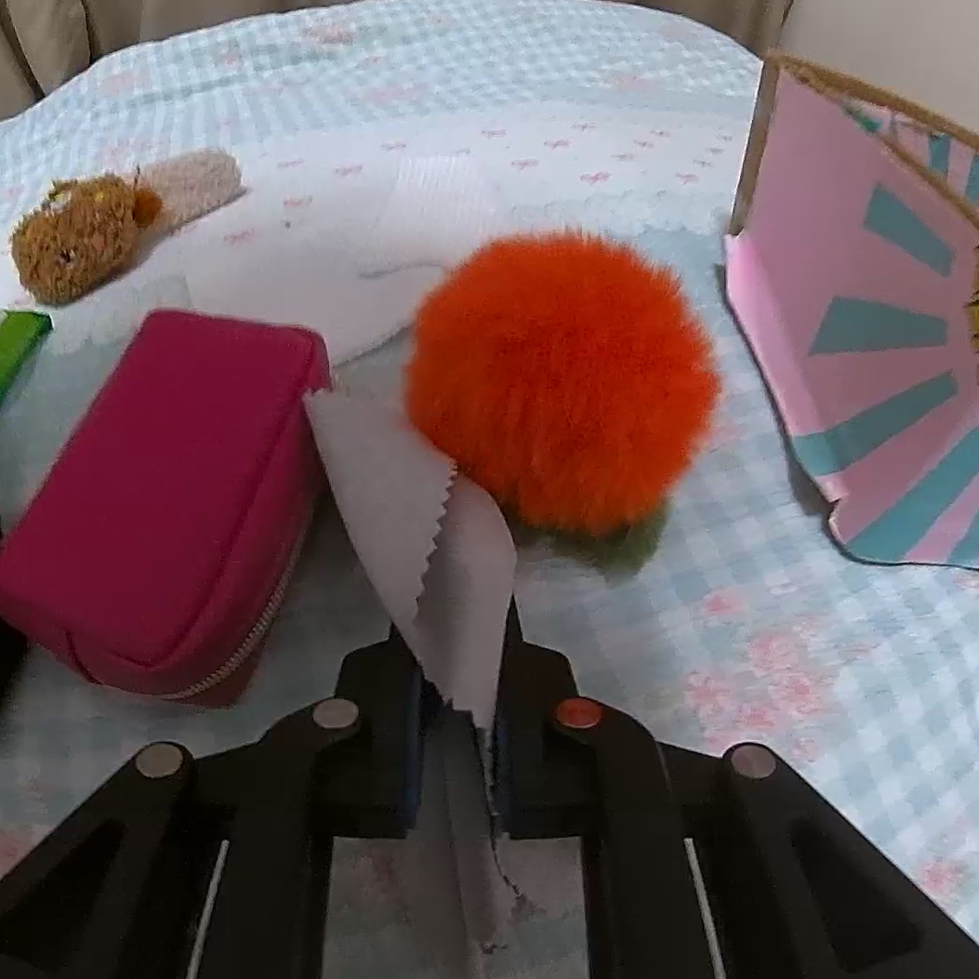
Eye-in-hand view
<question>What's the camera's distance to the orange pom-pom seen at (564, 374)?</question>
<answer>Approximately 11.3 cm.</answer>
<question>3.4 cm of clearance, enough for the orange pom-pom seen at (564, 374)?</question>
<answer>no</answer>
<question>What distance separates the magenta pouch seen at (151, 559) from the camera?</question>
<answer>Looks like 10.3 cm.</answer>
